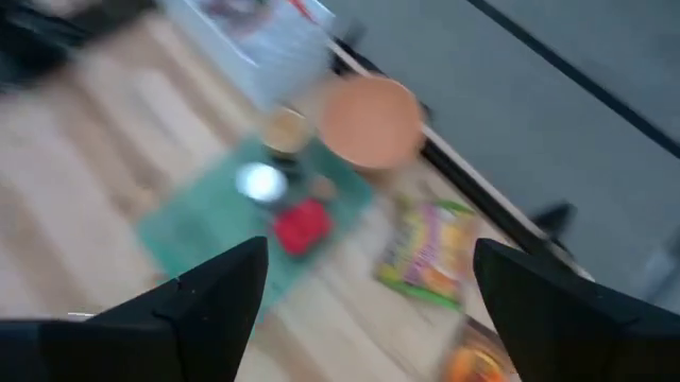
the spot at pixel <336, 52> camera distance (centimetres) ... 61
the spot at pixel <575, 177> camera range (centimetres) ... 157
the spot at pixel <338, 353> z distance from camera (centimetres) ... 45
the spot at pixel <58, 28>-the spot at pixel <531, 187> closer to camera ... spot at pixel <58, 28>
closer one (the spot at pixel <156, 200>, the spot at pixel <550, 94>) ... spot at pixel <156, 200>
